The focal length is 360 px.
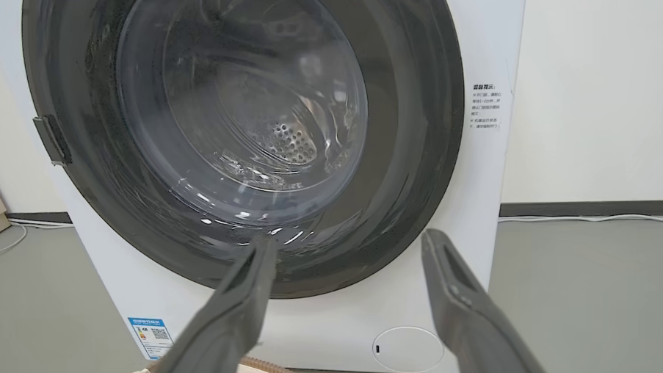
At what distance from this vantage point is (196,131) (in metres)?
0.470

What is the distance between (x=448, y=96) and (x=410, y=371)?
46.6cm

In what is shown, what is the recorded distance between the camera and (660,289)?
704mm

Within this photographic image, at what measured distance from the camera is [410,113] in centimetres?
35.5

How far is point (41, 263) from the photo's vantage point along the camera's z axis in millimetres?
1044

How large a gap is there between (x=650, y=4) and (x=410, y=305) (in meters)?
0.844

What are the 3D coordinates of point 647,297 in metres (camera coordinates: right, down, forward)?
(0.647, 0.225, 0.688)

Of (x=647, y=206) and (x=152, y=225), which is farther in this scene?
(x=647, y=206)

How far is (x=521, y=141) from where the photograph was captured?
3.051 ft

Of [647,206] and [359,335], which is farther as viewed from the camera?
[647,206]

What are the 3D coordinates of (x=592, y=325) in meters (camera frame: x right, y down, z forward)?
(0.494, 0.262, 0.641)

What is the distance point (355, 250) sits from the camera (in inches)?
17.11

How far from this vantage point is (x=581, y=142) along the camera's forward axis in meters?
0.906

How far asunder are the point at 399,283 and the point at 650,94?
2.742 ft

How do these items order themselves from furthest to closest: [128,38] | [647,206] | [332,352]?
1. [647,206]
2. [332,352]
3. [128,38]

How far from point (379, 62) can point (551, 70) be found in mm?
701

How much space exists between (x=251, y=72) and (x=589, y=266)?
2.757ft

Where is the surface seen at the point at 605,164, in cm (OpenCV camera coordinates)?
(73.1, -6.1, 93.3)

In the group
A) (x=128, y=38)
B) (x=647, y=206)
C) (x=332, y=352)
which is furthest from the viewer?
(x=647, y=206)

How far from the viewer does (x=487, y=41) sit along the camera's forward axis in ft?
1.148

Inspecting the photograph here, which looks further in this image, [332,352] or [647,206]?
[647,206]

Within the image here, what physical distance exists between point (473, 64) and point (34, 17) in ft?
1.484

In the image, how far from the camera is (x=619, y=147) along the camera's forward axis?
35.90 inches
